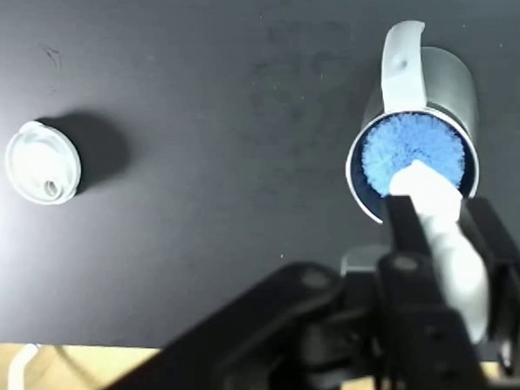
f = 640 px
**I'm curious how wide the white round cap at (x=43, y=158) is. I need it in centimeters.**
Looks like 9.0 centimeters.

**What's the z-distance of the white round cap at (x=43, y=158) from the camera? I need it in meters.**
Depth: 0.704 meters.

